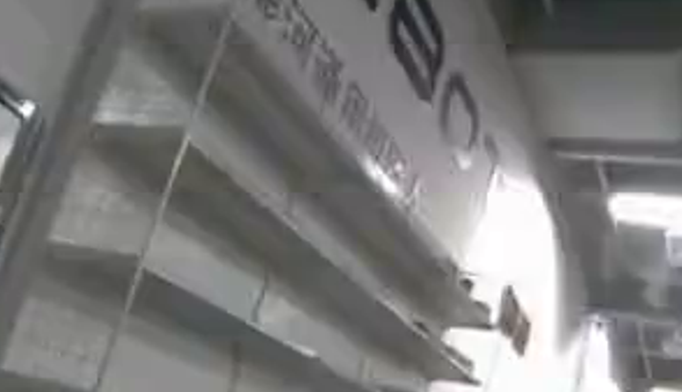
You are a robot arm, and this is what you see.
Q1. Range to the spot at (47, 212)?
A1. 1.820 metres

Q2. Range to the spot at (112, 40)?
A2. 1.969 metres

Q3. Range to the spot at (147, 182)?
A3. 1.998 metres

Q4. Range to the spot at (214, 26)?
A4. 1.899 metres

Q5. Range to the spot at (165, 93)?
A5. 2.070 metres

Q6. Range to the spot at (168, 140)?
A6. 1.843 metres

